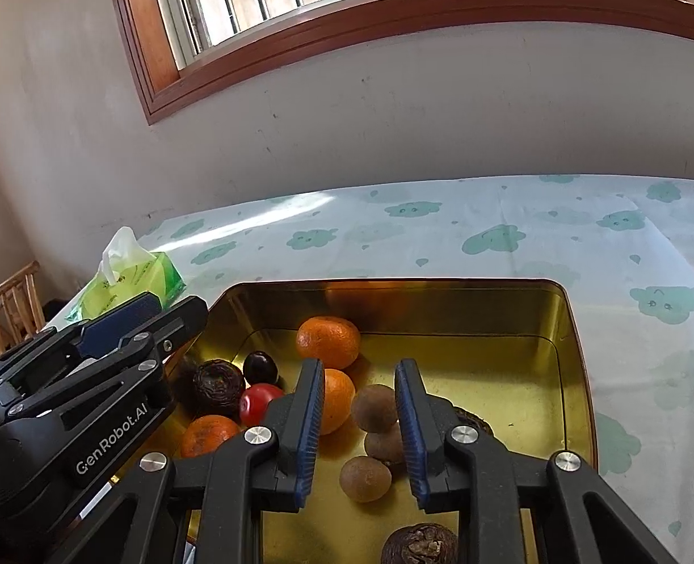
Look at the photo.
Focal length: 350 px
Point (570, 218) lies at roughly 12.2 in from the camera.
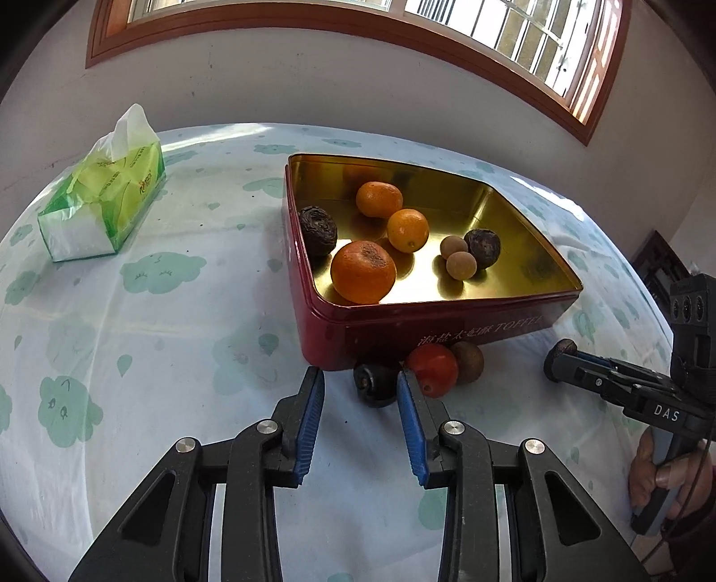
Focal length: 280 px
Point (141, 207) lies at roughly 7.3 in from the camera.
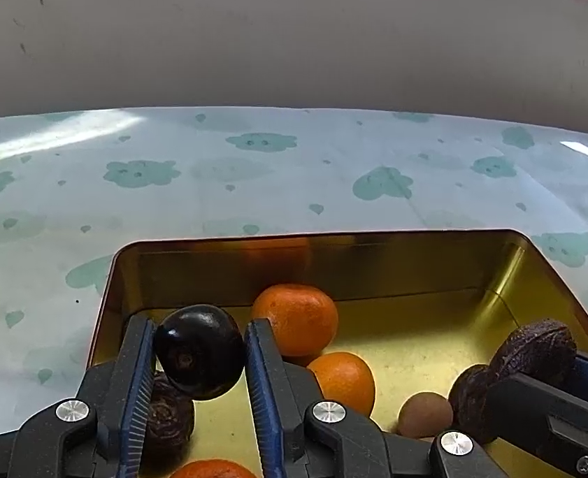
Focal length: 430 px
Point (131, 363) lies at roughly 3.7 in from the camera.
